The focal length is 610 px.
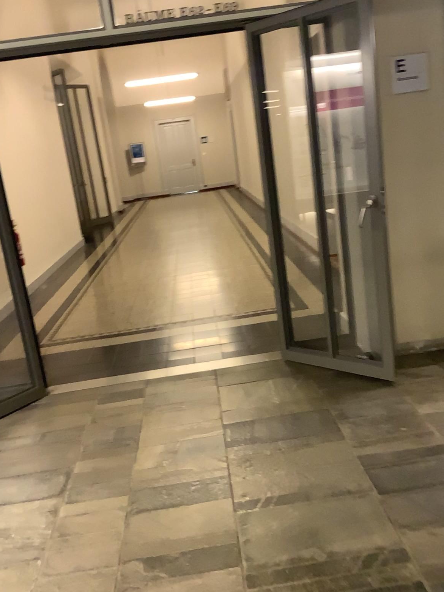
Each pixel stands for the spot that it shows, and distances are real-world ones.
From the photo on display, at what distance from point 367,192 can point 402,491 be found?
68.8 inches

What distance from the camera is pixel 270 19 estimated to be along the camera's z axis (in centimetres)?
359

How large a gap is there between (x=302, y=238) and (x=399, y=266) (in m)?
0.96

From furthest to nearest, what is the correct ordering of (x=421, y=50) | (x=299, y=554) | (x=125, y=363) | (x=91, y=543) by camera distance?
1. (x=125, y=363)
2. (x=421, y=50)
3. (x=91, y=543)
4. (x=299, y=554)

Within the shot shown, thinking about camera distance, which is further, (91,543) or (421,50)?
(421,50)

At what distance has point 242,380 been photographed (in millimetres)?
3808

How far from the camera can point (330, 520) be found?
2.36m

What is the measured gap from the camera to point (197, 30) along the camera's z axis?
3671 millimetres

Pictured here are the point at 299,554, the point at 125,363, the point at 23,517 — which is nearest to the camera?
the point at 299,554

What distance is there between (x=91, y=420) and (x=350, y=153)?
224 centimetres

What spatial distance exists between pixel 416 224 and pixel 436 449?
1.53 m

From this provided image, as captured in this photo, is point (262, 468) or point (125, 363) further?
point (125, 363)

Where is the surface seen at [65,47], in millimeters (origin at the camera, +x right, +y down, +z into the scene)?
(-936, -1491, 3626)

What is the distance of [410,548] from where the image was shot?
2.15 metres

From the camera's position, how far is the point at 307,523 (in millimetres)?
2363

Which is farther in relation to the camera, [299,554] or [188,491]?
[188,491]

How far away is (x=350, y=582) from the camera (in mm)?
2036

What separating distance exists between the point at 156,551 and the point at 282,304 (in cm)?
201

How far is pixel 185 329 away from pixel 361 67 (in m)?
2.40

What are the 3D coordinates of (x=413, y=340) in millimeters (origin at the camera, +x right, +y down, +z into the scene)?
(1238, 291, 3932)

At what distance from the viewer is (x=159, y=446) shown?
10.2 ft

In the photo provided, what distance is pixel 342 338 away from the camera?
378 centimetres

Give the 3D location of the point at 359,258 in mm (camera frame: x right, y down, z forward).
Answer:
(777, -213, 3435)
